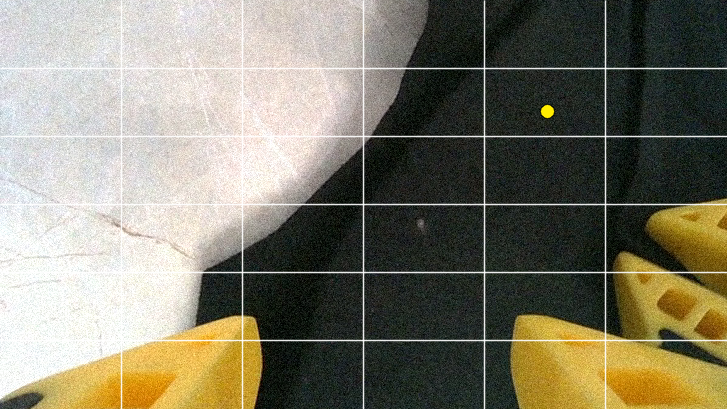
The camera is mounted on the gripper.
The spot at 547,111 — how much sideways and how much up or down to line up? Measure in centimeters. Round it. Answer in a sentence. Aiming the tool tip at the spot at 547,111 without moving forward requires 6 cm right and 1 cm up.
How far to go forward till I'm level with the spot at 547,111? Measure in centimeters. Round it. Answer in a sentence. Counting only the direction the gripper points, the spot at 547,111 is ahead of the jaw tips by 10 cm.
